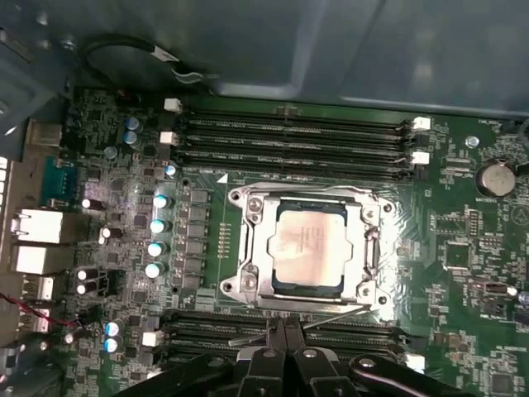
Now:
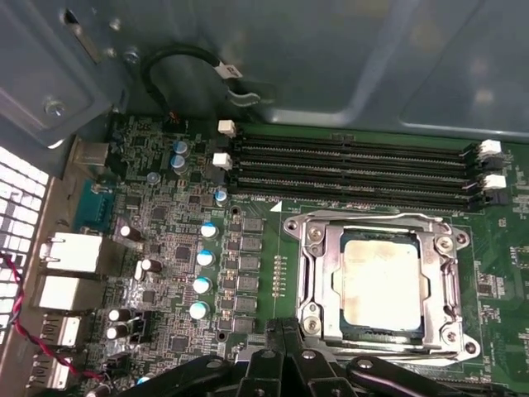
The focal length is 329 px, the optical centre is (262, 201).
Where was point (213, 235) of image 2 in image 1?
[164, 206]
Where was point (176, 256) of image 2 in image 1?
[134, 223]
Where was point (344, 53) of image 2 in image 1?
[270, 41]
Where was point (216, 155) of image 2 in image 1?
[162, 133]
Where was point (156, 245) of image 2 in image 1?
[116, 213]
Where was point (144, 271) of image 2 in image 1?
[106, 238]
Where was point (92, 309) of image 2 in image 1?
[65, 269]
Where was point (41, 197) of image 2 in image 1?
[3, 180]
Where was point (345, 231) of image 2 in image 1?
[282, 201]
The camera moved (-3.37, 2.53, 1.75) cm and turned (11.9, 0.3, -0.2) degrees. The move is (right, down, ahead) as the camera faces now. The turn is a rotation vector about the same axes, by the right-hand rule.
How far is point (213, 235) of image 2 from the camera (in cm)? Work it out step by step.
In image 1: (164, 206)
Lens distortion: small
Without the rotation = (164, 206) rotated by (-11.9, -0.3, 0.2) degrees = (159, 275)
Disparity in x = 159 − 213 = -54 px
Pixels from centre = 159 − 262 = -103 px
Depth = (focal length × move right − pixels from centre × move ahead) ÷ disparity = (329 × (-3.37) − (-103) × 1.75) ÷ (-54) = (-1108.73 − (-180.25)) ÷ (-54) = -928.48 ÷ (-54) = 17.2 cm
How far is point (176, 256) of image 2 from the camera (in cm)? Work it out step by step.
In image 1: (134, 223)
Lens distortion: small
Without the rotation = (134, 223) rotated by (-11.9, -0.3, 0.2) degrees = (127, 293)
Disparity in x = 127 − 176 = -49 px
Pixels from centre = 127 − 262 = -135 px
Depth = (focal length × move right − pixels from centre × move ahead) ÷ disparity = (329 × (-3.37) − (-135) × 1.75) ÷ (-49) = (-1108.73 − (-236.25)) ÷ (-49) = -872.48 ÷ (-49) = 17.8 cm
